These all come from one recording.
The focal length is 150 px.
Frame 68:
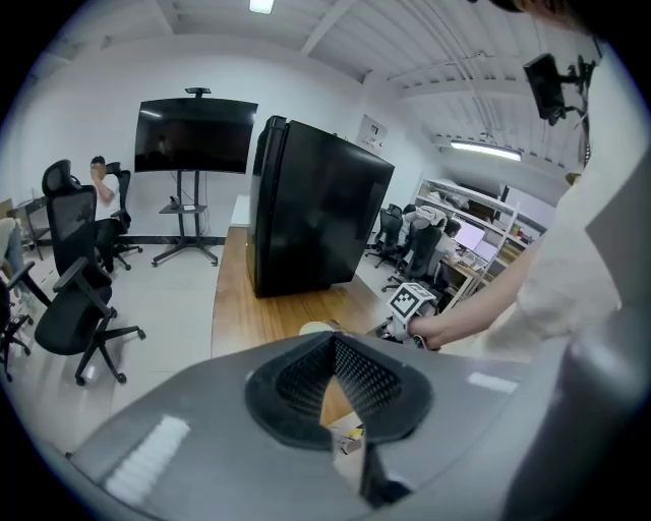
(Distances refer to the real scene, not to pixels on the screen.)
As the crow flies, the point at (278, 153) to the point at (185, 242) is 6.6 ft.
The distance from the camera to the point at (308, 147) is 1.0 ft.
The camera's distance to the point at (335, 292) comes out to 1.9 ft.
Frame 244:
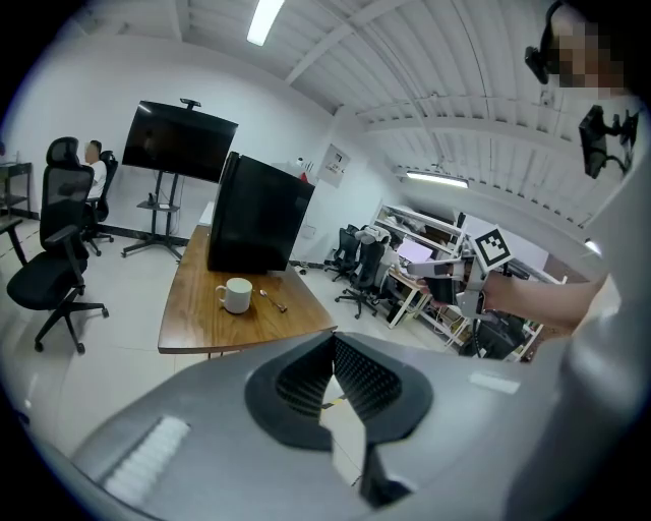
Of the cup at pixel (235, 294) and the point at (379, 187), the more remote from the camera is the point at (379, 187).
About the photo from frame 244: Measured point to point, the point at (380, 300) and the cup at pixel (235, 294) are 9.1 ft apart.
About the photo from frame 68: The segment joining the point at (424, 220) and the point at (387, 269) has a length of 4.3 ft.
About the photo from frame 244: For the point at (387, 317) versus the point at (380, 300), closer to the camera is the point at (387, 317).
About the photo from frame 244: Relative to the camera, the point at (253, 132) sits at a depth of 5.1 ft.
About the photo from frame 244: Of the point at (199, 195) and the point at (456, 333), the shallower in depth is the point at (199, 195).
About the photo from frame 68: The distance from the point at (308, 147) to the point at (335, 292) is 1.6 ft.
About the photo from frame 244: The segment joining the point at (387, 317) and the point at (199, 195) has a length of 10.4 ft.
